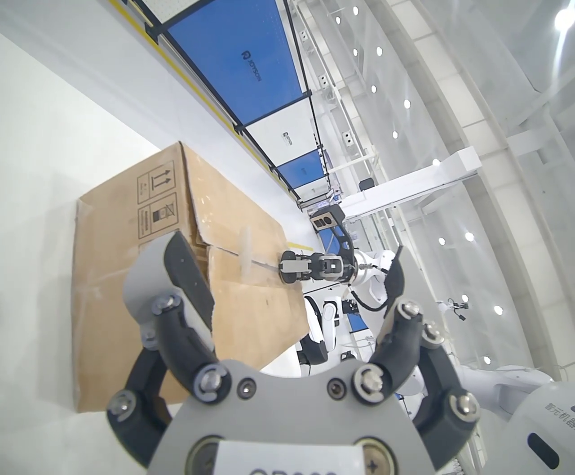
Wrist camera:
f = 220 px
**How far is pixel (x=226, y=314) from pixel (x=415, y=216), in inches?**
About 291.5 inches.

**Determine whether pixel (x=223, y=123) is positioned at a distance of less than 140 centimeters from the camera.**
No.

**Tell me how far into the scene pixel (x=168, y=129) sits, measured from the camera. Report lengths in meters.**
About 1.532 meters.

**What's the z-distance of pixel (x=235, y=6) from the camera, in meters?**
About 1.658 meters.

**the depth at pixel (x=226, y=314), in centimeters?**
About 19.6 centimeters.

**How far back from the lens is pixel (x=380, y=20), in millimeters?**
About 4961 millimeters.

